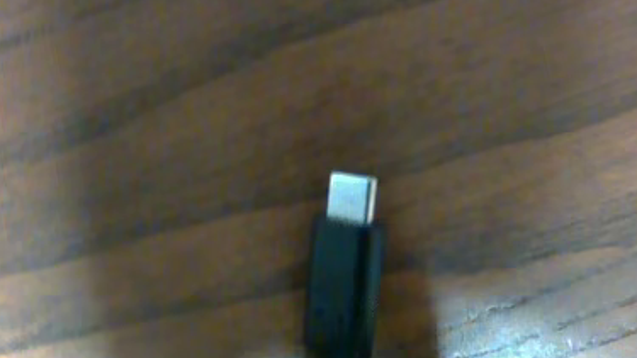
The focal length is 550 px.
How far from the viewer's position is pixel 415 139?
3.58 inches

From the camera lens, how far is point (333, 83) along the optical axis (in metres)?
0.09

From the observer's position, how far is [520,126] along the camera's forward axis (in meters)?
0.09

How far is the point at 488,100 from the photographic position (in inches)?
3.53

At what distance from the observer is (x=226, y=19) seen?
8.8 centimetres

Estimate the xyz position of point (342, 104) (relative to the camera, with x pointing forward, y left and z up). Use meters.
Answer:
(0.090, -0.004, 0.012)

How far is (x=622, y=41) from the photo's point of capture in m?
0.09

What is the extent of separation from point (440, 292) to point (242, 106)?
0.05 meters

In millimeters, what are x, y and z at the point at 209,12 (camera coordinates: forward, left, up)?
(88, 17, 26)

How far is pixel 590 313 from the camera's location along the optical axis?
0.313ft

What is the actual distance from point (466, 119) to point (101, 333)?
0.242 feet

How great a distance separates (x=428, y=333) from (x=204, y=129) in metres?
0.05

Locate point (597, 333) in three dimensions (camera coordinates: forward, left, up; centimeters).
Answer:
(9.6, -5.0, -2.8)

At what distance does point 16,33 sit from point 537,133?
0.280 ft

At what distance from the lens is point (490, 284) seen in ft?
0.31

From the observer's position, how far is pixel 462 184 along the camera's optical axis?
0.09 metres

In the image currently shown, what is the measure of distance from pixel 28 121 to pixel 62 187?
0.039ft

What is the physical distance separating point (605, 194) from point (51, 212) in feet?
0.31
